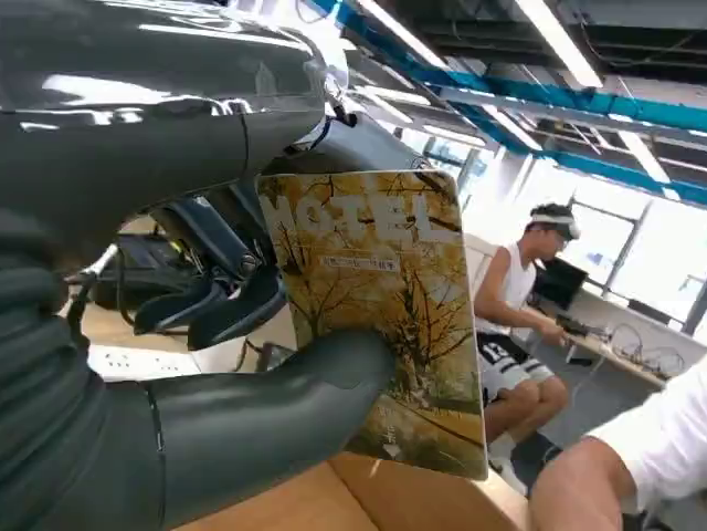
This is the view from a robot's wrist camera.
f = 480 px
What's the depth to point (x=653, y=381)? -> 1709 millimeters
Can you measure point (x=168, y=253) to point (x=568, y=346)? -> 1805 millimeters
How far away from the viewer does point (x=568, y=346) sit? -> 1982 millimeters
